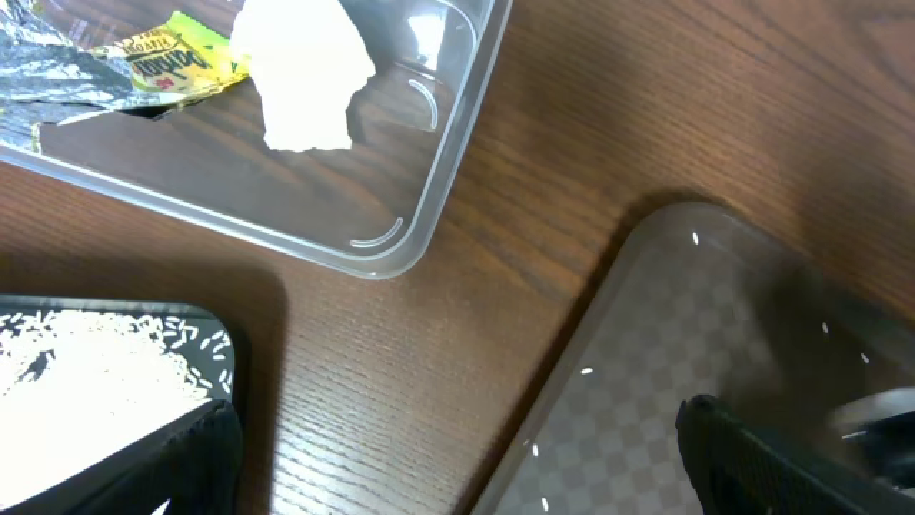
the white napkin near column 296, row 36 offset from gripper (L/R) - Left by 8 cm
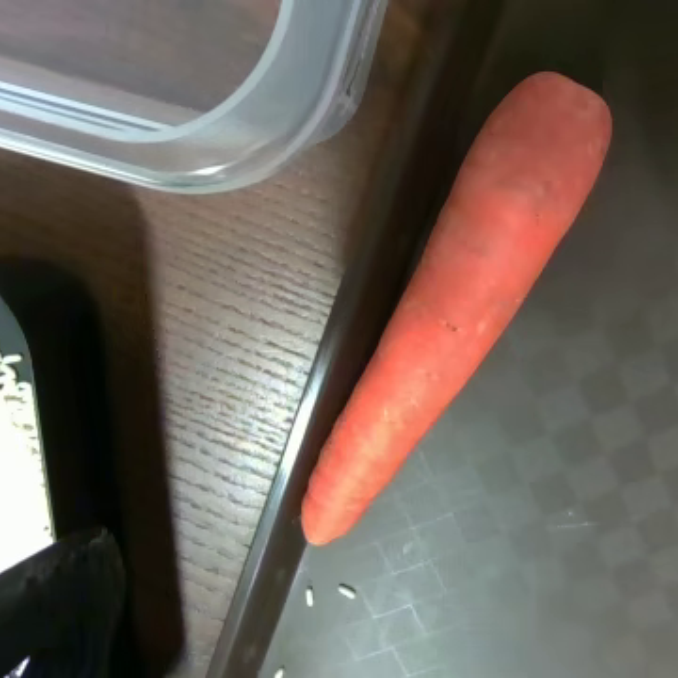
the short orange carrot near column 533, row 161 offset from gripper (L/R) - Right by 3 cm
